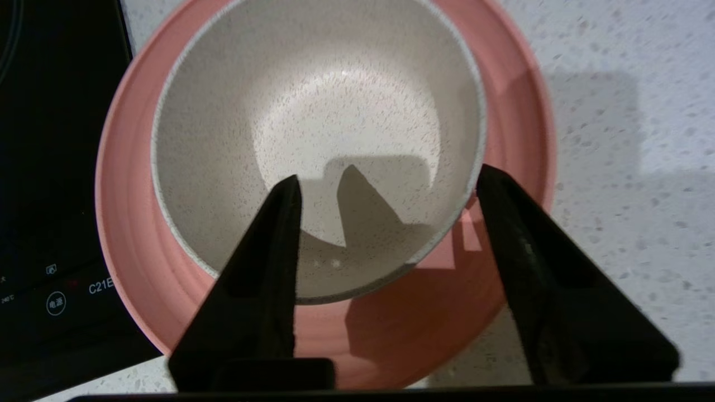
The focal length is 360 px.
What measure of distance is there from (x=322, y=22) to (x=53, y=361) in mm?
213

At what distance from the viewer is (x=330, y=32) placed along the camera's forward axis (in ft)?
0.51

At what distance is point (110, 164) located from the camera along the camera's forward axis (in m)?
0.17

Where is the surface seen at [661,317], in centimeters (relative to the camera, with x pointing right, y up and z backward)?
(12.0, -4.5, -14.1)

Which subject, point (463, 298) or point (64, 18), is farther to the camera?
point (64, 18)

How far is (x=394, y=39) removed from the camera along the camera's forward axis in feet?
0.48

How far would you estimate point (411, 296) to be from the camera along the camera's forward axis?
15.4cm

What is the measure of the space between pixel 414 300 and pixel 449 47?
0.10 metres

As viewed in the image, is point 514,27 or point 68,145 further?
point 68,145

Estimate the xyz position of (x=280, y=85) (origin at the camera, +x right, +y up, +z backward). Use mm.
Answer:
(-37, 57, -174)

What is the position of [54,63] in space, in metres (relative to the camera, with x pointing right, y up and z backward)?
(-0.187, 0.088, -0.224)

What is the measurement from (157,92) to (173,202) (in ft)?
0.27

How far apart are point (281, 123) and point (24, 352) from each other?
0.18m

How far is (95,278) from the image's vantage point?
0.621 ft

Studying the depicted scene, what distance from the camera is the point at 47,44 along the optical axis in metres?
0.23

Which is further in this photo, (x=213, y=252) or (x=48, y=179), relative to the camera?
(x=48, y=179)

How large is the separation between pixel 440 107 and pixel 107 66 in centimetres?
19.9

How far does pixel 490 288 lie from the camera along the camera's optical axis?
0.14m

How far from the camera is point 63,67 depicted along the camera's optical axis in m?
0.22

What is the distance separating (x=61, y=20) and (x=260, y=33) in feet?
0.57

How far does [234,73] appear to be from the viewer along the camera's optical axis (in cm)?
15.8
